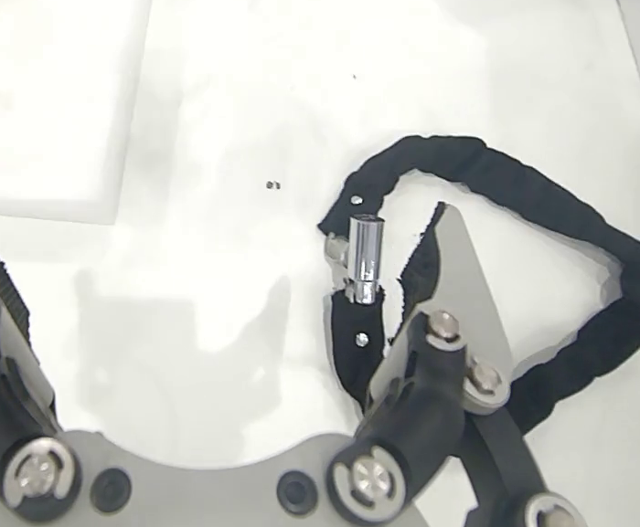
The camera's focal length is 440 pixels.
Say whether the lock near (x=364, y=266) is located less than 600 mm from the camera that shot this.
yep
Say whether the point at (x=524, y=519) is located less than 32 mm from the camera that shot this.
nope
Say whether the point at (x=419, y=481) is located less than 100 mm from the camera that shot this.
yep
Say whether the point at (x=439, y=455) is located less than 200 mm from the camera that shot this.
yep
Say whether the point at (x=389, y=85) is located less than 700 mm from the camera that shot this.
yep
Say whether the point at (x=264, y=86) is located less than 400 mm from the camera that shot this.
yep
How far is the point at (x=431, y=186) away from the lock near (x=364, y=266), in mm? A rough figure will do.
92
